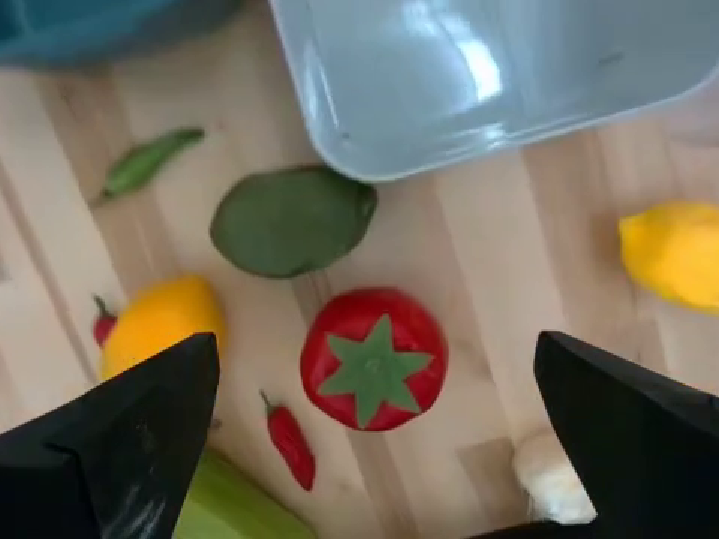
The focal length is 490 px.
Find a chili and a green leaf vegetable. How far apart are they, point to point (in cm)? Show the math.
Chili: at (289, 440), depth ≈ 26.5 cm
Green leaf vegetable: at (294, 222), depth ≈ 20.6 cm
Difference in the image plane ≈ 11.3 cm
Depth difference = 26.5 − 20.6 = 5.9 cm
Total distance = √(difference in the image plane² + depth difference²) = √(11.3² + 5.9²) = 12.7 cm
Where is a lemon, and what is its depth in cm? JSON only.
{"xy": [703, 258], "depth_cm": 20.2}
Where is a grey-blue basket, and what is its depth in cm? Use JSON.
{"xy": [492, 75], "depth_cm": 22.4}
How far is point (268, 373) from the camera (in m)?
0.268
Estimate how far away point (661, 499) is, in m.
0.072
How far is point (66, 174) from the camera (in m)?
0.253
